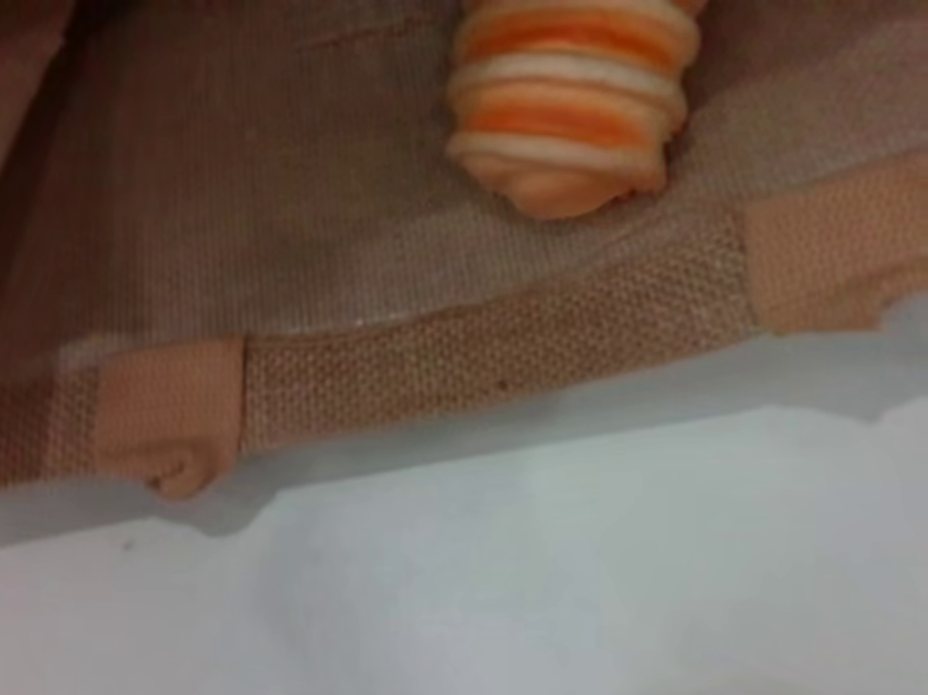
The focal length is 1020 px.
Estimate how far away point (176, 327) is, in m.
0.266
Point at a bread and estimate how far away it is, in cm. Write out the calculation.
Location: (572, 92)
Edges: (452, 109), (687, 109)
Apparent size = 687 - 452 = 235 px
Actual size ≈ 5.5 cm
Distance = focal length · actual size / apparent size = 1020 · 5.5 / 235 = 23.9 cm
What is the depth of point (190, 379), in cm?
25.6
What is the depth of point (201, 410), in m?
0.253
